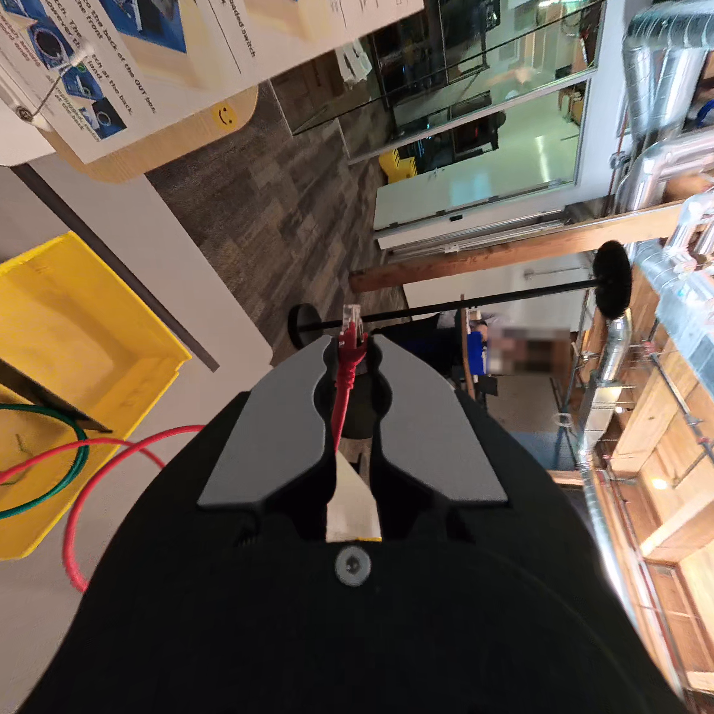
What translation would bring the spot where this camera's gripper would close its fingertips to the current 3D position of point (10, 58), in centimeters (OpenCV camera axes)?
(-31.6, -26.7, 12.9)

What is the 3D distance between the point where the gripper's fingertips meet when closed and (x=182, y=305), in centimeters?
56.9

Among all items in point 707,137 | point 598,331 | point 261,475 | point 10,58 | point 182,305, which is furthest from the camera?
point 598,331

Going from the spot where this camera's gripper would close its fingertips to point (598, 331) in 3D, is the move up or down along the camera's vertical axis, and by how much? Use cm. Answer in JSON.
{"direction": "up", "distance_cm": 39.7}

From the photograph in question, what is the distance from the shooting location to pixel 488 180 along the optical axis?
12.573 ft

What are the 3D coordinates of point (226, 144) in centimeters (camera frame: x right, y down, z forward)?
(-75.2, -122.5, 172.4)

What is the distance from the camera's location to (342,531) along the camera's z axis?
1189 mm

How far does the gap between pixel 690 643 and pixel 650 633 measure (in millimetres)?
473

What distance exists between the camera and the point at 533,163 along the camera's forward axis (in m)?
3.642

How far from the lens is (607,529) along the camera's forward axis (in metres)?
4.426

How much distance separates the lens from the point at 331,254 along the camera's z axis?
2882mm

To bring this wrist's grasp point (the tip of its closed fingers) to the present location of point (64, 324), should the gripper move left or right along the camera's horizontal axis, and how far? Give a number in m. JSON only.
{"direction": "left", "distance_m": 0.402}

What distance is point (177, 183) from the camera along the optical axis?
1.410 m

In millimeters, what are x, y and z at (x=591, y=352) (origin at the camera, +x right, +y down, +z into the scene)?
(3612, -72, 4608)

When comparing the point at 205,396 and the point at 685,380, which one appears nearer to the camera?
the point at 205,396

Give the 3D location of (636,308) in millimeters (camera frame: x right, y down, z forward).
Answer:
(3676, -642, 3935)

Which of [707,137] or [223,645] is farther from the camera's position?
[707,137]

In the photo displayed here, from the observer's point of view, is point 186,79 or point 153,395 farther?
point 153,395

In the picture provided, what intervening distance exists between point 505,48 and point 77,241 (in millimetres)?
5813

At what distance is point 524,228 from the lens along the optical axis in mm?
4131

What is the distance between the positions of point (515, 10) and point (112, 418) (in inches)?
260.95

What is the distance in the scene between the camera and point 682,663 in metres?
3.461

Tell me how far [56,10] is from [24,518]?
49.5 centimetres

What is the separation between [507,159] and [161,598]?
501.2 cm

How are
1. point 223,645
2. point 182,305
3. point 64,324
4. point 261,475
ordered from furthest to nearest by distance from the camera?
point 182,305 → point 64,324 → point 261,475 → point 223,645

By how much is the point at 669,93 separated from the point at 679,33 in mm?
526

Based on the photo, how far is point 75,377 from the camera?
0.422 m
